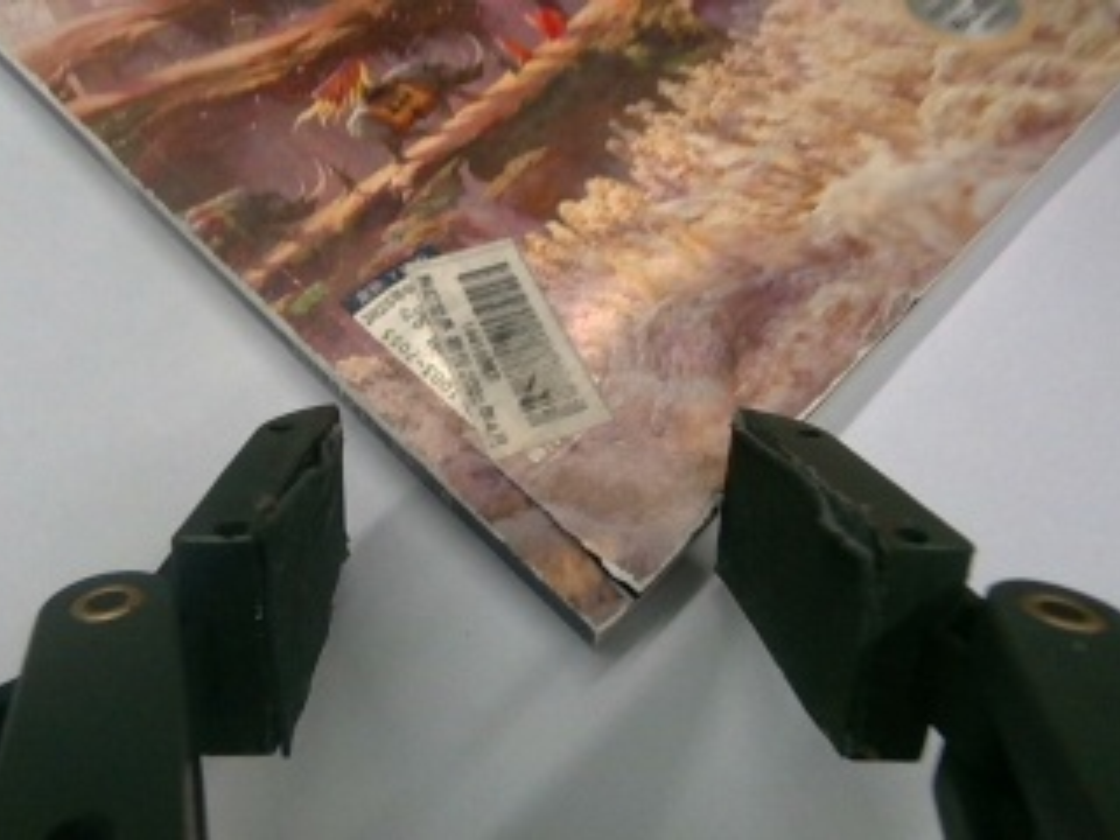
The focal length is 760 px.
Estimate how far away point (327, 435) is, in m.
0.089
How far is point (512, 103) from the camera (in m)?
0.151
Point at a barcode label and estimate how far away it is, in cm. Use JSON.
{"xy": [484, 334], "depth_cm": 12.3}
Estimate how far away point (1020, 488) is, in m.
0.115
